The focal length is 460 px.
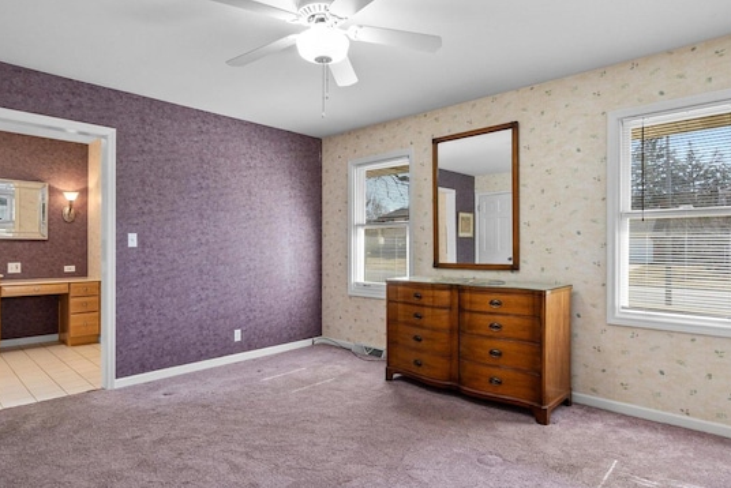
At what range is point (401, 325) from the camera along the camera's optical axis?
388 centimetres

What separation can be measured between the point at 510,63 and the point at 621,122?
0.87m

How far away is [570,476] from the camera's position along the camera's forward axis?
2.32m

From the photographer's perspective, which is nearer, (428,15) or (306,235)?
(428,15)

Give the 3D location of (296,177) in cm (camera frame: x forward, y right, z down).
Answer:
(519, -77, -74)

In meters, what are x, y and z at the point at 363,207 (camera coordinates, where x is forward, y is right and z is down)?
(5.07, -0.02, -0.40)

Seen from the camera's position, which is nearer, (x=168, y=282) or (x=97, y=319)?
(x=168, y=282)

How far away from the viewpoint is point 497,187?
12.6 feet

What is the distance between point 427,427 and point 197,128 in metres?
3.27

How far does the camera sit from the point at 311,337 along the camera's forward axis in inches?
210

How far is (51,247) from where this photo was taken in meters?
5.67

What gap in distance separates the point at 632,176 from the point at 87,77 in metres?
4.04

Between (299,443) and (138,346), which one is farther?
(138,346)

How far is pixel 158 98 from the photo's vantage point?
4.04 metres

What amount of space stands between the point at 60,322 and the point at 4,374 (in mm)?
1454

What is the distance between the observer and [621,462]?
2460 millimetres

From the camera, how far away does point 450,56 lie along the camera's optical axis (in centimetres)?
309

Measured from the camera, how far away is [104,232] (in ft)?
12.5

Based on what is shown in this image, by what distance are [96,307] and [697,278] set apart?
590 centimetres

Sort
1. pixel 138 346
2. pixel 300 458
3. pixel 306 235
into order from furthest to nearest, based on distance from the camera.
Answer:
pixel 306 235 > pixel 138 346 > pixel 300 458

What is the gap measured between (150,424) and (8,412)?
1.11m

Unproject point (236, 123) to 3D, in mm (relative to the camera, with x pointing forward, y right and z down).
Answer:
(4645, -1282, -1206)

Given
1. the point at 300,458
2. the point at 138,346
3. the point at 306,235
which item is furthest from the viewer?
the point at 306,235
